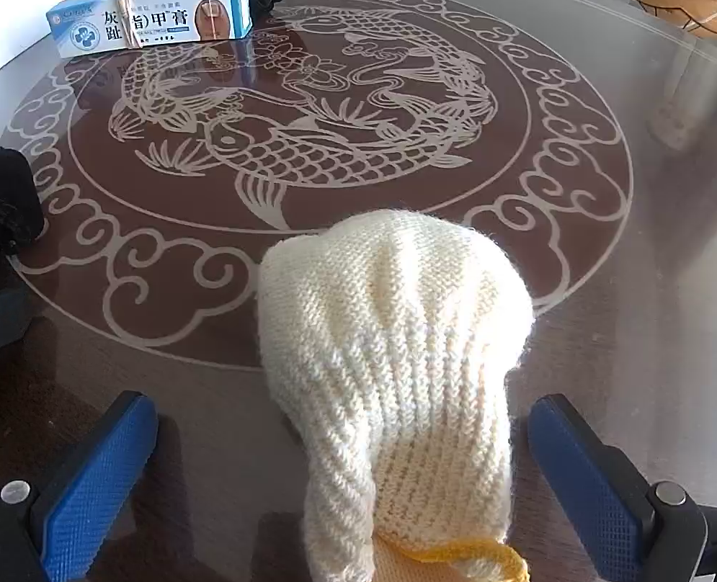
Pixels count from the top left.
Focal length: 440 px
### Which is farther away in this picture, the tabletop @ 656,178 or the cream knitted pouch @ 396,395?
The tabletop.

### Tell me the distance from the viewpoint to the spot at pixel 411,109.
About 20.2 centimetres.

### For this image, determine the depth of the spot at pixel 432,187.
About 17.2 centimetres.

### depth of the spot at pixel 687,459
About 11.1 centimetres.

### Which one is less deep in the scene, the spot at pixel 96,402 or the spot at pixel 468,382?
The spot at pixel 468,382.

